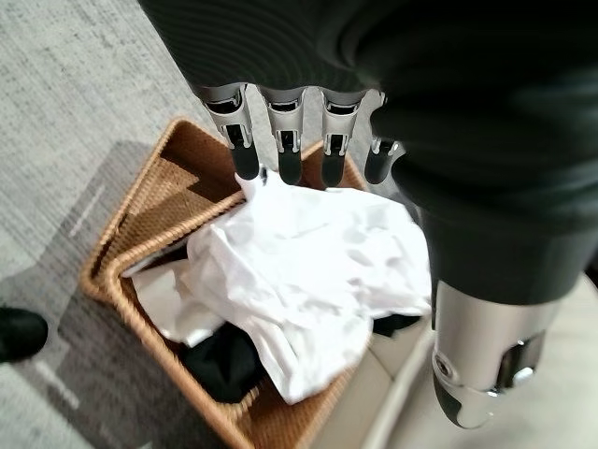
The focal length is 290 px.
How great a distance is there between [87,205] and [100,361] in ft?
0.760

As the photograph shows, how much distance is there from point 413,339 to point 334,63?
1.596 ft

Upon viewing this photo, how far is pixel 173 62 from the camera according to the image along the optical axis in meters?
0.564

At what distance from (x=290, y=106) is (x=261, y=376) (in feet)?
1.183

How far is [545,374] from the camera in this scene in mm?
399

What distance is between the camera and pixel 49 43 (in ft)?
1.481

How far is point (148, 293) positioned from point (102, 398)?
0.643 feet

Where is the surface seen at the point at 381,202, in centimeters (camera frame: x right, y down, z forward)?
(10.8, -5.4, 40.6)

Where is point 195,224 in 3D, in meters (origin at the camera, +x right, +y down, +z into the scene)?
(-0.121, -0.019, 0.322)

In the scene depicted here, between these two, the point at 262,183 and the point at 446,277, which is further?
the point at 262,183

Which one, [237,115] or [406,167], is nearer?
[406,167]

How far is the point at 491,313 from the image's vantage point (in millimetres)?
61

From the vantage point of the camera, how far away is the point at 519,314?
5.9cm

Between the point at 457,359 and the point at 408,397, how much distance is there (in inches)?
16.51

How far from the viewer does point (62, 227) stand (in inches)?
16.55

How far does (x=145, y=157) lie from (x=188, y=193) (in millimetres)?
91

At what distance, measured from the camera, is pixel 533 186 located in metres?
0.047

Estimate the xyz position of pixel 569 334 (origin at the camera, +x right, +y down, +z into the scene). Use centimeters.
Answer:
(41.6, 14.7, 45.3)

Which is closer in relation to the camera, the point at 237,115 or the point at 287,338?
the point at 237,115

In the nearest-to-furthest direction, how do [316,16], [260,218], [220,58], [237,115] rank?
[316,16] < [220,58] < [237,115] < [260,218]

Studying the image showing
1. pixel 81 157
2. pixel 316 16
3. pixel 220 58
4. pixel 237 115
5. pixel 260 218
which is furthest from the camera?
pixel 81 157

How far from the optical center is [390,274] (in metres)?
0.362

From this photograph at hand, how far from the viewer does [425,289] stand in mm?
371
